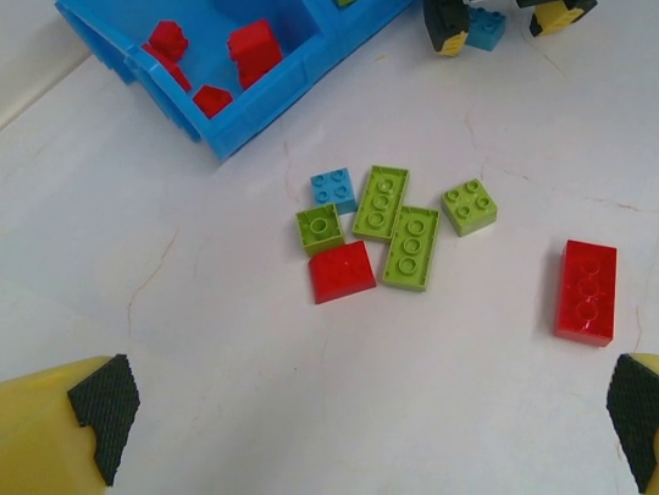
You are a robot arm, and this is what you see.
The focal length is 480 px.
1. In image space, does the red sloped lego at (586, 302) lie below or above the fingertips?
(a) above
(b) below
(a) above
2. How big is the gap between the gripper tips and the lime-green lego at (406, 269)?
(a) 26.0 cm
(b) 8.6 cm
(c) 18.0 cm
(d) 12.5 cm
(a) 26.0 cm
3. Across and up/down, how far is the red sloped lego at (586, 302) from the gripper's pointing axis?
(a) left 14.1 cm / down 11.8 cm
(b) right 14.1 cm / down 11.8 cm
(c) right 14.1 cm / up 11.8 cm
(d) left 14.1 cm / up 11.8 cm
(b) right 14.1 cm / down 11.8 cm
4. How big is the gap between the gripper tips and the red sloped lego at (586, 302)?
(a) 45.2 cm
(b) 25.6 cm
(b) 25.6 cm
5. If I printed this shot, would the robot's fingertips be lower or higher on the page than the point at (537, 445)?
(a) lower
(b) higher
(b) higher
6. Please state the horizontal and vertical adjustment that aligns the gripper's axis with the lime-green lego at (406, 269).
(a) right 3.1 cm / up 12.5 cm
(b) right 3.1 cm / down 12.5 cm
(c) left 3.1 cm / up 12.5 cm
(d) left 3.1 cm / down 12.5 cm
(b) right 3.1 cm / down 12.5 cm
